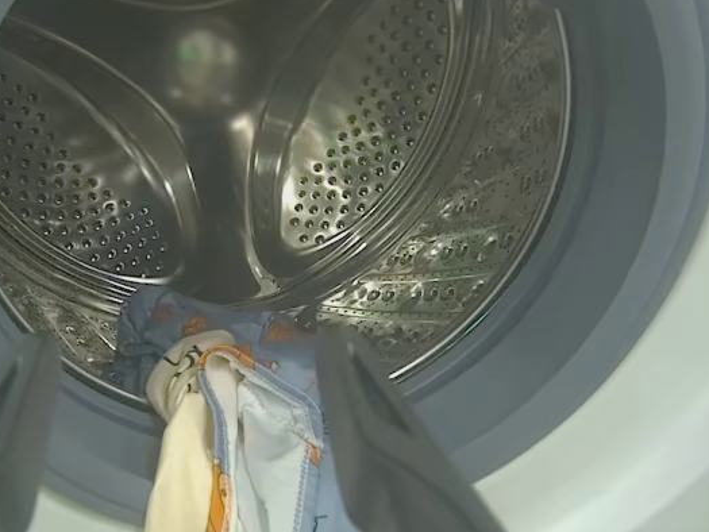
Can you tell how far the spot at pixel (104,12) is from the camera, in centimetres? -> 48.2 cm
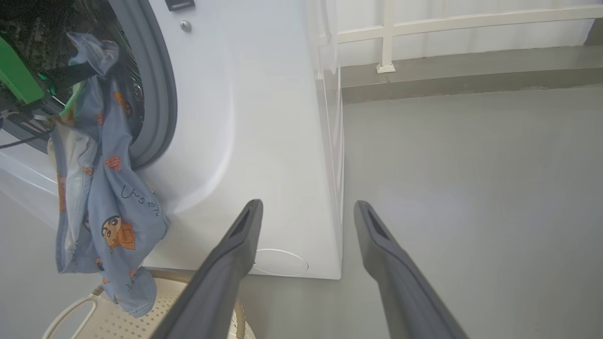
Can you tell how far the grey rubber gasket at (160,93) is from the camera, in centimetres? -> 21.9 cm
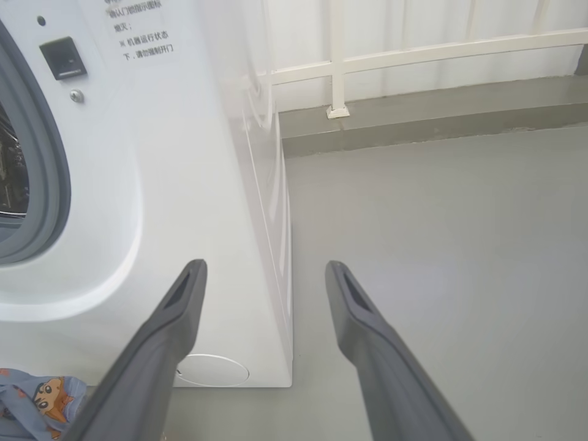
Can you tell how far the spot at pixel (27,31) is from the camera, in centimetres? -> 15.2 cm
